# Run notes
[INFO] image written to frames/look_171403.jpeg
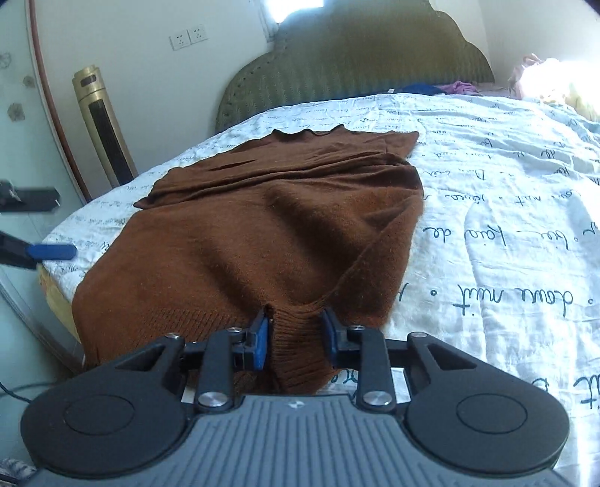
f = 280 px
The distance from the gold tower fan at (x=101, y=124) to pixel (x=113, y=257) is 90.9 centimetres.
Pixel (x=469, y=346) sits 12.3 centimetres from the camera.
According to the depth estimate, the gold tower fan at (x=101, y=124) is 82.5 centimetres from the camera.
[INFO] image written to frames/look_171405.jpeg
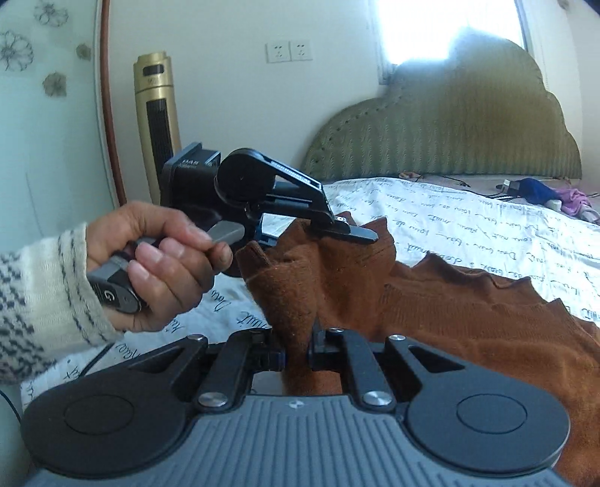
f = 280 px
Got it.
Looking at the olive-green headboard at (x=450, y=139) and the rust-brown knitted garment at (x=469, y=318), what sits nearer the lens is the rust-brown knitted garment.
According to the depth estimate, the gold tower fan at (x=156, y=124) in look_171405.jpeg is 71.6 centimetres from the camera.
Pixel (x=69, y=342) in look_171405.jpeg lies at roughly 13.7 centimetres from the camera.
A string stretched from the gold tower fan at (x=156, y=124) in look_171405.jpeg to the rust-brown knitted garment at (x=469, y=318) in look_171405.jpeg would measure 89.2 centimetres.
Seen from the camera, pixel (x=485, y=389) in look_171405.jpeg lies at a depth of 5.1 centimetres.
